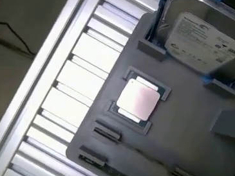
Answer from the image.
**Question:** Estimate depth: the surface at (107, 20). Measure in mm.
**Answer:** 333 mm

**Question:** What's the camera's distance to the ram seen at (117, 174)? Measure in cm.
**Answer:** 29.4 cm

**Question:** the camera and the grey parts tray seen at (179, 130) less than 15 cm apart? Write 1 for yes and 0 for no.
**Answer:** 0

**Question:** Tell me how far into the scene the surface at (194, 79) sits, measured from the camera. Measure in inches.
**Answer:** 12.2 in

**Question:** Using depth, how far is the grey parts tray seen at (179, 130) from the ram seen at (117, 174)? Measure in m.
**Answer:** 0.092 m

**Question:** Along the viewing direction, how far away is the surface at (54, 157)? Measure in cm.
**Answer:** 32.1 cm

